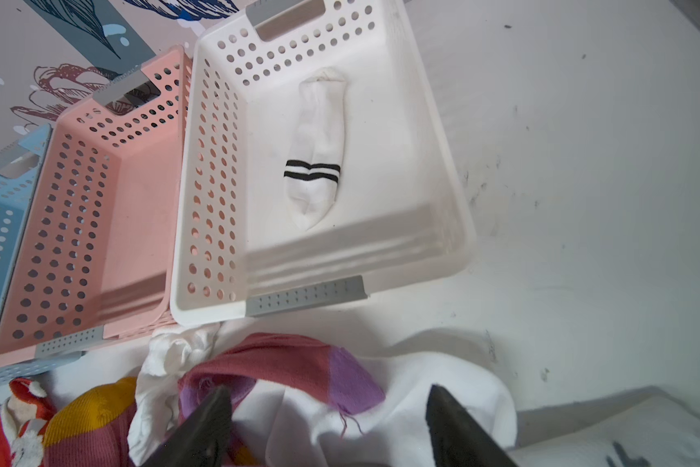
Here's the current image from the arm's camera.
> What's the straight-line gap from fingertip to the striped white sock? A rough figure will do. Write numbers in words.
Eight inches
